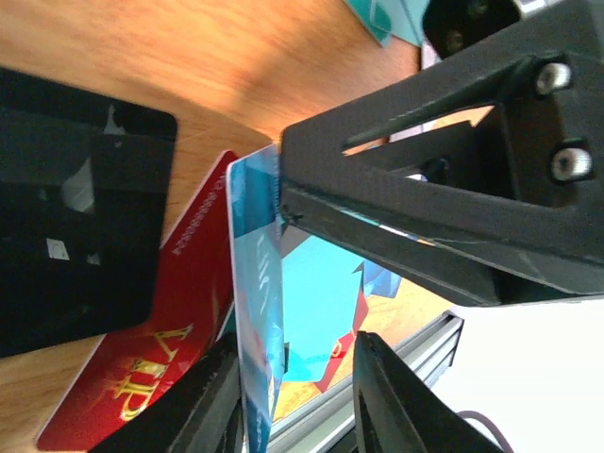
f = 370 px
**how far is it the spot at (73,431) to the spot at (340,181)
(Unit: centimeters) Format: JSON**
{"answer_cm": 8.7}

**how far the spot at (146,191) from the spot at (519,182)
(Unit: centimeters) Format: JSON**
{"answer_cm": 9.1}

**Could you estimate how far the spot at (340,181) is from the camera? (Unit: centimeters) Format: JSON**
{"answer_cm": 8.5}

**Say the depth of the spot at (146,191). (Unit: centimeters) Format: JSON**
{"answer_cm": 8.6}

